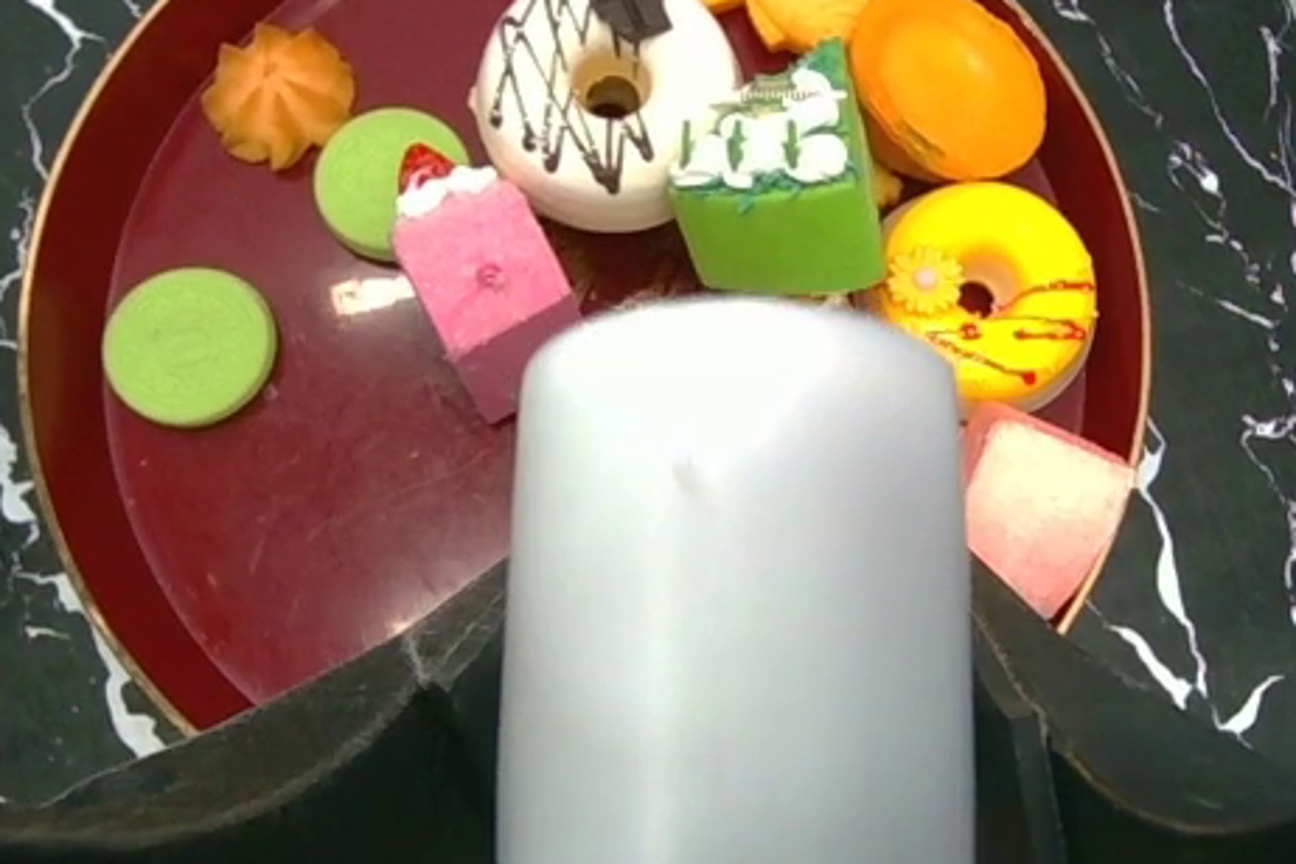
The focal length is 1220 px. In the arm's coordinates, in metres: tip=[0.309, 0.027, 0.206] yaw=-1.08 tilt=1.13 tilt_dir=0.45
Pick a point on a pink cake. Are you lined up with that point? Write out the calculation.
Pink cake: at (472, 251)
Spot straight below the gripper: (737, 568)
Offset right in the image ≈ -0.059 m
Offset up in the image ≈ 0.094 m
Image right, in the arm's axes = (cos(yaw), sin(yaw)) = (cos(-1.08), sin(-1.08)) = (0.471, -0.882)
Image up, in the arm's axes = (-sin(yaw), cos(yaw)) = (0.882, 0.471)
Move = offset right × image right + offset up × image up = -0.059 × (0.471, -0.882) + 0.094 × (0.882, 0.471) = (0.055, 0.096) m
Target = tip + move = (0.309, 0.027) + (0.055, 0.096) = (0.364, 0.123) m
Length of the move = √(0.055² + 0.096²) = 0.111 m
Lined up (within 0.02 m)? 0.111 ≥ 0.02, so no
